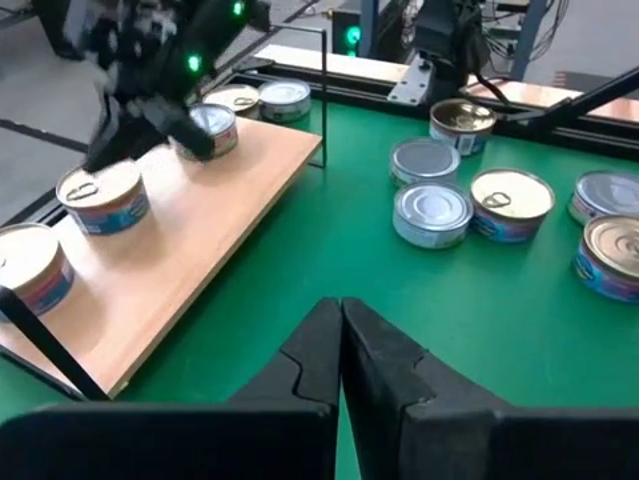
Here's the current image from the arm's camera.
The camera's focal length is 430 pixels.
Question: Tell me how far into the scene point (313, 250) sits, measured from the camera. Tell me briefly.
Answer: Maybe 47.8 centimeters.

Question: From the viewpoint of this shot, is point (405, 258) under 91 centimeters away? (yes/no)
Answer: yes

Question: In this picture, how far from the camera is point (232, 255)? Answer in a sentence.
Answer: That's 47.5 centimeters.

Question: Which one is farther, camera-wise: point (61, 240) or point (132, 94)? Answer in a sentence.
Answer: Point (61, 240) is farther.

